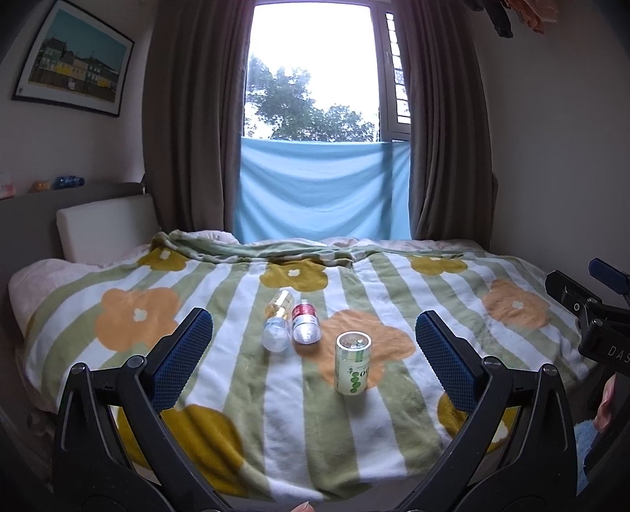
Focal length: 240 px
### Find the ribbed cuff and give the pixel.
Not in the image.

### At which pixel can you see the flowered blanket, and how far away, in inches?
x=244, y=394, 14.9 inches

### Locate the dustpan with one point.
No dustpan in this image.

